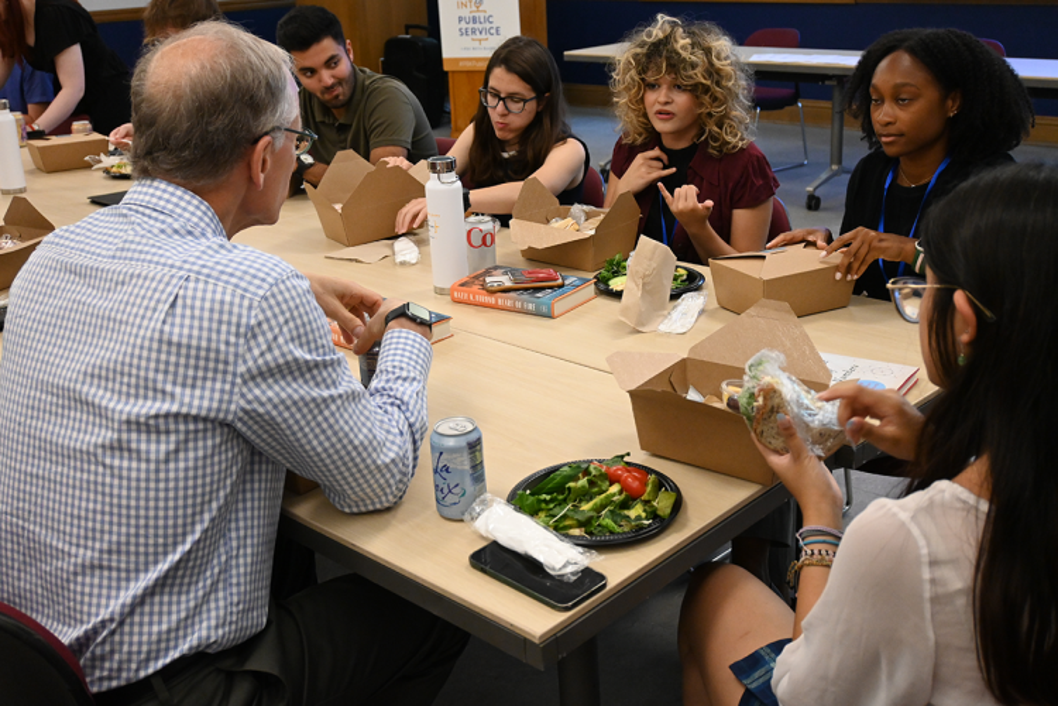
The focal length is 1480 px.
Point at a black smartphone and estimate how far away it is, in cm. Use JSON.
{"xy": [536, 578], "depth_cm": 169.4}
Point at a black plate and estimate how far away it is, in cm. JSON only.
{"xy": [610, 537], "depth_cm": 174.9}
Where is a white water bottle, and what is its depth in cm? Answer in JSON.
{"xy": [446, 223], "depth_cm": 258.1}
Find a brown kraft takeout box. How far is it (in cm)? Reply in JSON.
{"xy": [706, 376], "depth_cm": 201.4}
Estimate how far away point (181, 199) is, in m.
1.857
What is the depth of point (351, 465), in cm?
178.1
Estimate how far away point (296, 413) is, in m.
1.728
